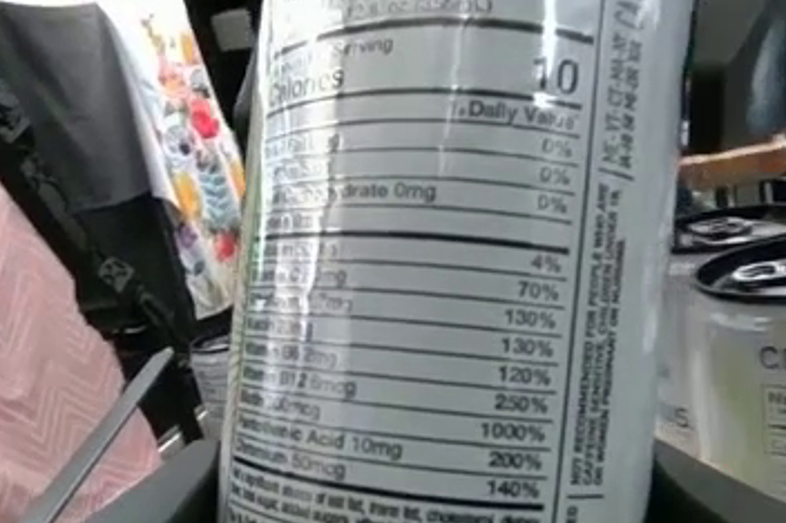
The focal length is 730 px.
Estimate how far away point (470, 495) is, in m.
0.067
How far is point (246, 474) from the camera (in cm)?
7.7
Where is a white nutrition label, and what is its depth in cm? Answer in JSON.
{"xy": [432, 407], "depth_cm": 6.7}
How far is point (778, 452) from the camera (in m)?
0.175
